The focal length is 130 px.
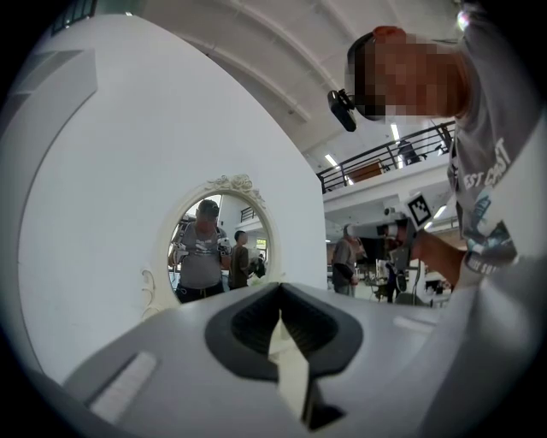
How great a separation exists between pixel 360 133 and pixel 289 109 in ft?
8.39

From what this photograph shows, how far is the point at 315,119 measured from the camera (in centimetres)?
353.5

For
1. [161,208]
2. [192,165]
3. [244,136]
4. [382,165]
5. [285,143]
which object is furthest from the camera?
[382,165]

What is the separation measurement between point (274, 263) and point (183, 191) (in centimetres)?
53.0

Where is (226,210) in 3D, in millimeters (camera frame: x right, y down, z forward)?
(-226, -43, 541)

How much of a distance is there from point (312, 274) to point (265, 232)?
21.74 inches

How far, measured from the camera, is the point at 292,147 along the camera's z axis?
3.438 feet

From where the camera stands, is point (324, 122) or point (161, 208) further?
point (324, 122)

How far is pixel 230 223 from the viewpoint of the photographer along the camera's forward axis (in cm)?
55.0

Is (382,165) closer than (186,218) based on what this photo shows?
No

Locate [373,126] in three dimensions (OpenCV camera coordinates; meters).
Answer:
(3.114, -3.068, 3.094)

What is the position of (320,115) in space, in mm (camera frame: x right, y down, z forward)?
(1398, -3400, 3395)

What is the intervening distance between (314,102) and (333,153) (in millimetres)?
2034

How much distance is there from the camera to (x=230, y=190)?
538 millimetres

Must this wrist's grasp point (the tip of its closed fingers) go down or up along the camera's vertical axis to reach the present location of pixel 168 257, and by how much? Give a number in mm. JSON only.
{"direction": "down", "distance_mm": 78}

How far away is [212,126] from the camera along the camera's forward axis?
1.790ft

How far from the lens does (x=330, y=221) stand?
14.440 feet

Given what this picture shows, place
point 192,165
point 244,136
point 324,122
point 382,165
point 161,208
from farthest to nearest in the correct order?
1. point 324,122
2. point 382,165
3. point 244,136
4. point 192,165
5. point 161,208

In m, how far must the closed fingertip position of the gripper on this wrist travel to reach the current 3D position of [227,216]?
0.49

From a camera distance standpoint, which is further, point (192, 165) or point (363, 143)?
point (363, 143)

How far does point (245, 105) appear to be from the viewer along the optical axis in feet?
2.41

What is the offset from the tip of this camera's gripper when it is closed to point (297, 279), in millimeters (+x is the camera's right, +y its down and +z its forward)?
(118, 336, 688)

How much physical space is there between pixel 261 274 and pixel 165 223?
465mm

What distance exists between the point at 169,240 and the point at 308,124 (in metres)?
4.96

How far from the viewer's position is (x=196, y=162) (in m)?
0.47

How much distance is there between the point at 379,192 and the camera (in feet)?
6.84

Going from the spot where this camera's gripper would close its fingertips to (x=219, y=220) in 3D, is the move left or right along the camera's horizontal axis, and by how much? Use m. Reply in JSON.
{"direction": "left", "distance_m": 0.252}
